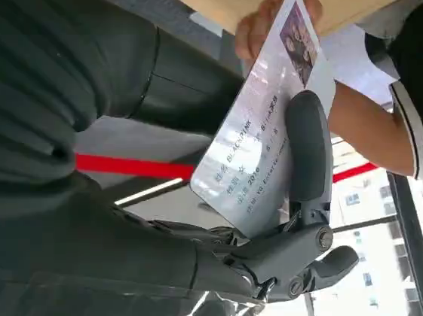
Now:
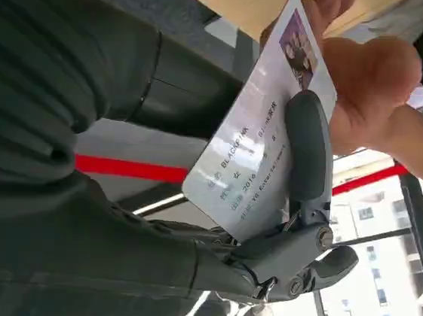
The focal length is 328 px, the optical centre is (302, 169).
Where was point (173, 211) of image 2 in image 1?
[159, 199]
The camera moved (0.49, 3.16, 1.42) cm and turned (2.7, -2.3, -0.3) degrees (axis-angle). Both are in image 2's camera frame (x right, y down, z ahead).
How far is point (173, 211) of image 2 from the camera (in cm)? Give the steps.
Same point in image 1: (159, 199)
Lens distortion: small
With the camera's turn undone = (159, 199) rotated by (-2.7, 2.3, 0.3) degrees = (174, 213)
Shift in y = 213 − 211 = 2 px, too small to triangulate
Depth ≈ 316.0 cm
